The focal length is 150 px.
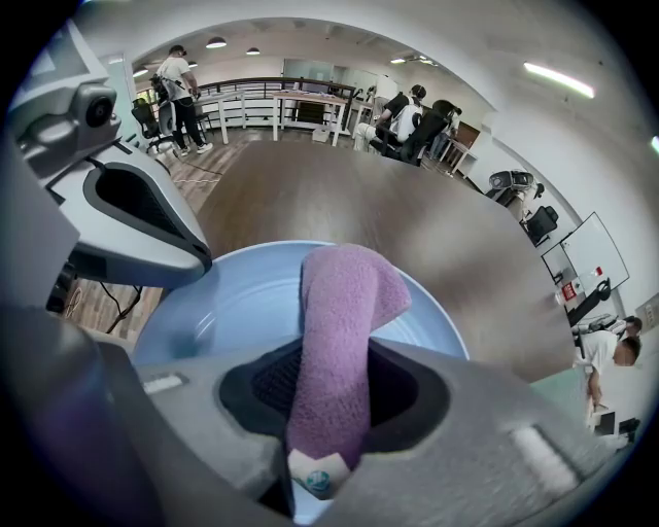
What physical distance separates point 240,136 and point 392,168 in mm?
3241

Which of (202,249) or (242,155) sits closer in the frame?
(202,249)

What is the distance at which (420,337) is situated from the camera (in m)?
0.116

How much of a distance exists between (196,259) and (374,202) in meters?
0.238

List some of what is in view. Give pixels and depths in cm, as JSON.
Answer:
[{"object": "cloth", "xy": [343, 310], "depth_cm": 9.0}]

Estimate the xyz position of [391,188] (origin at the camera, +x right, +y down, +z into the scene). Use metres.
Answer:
(0.116, -0.137, 0.277)

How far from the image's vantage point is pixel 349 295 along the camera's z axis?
96mm

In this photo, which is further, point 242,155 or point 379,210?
point 242,155

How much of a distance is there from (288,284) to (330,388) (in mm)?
81

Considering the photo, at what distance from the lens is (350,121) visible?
283.4 cm

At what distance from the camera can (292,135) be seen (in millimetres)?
2407

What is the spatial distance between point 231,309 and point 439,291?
0.706ft

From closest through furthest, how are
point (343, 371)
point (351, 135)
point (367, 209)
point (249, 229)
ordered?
point (343, 371)
point (249, 229)
point (367, 209)
point (351, 135)

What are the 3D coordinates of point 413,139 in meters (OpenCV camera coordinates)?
(0.858, -1.268, 1.292)

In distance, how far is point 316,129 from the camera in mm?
2516

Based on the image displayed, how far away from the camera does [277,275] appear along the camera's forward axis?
12.2 cm

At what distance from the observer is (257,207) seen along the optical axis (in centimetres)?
18.6

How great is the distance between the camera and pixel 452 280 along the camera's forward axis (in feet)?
0.585
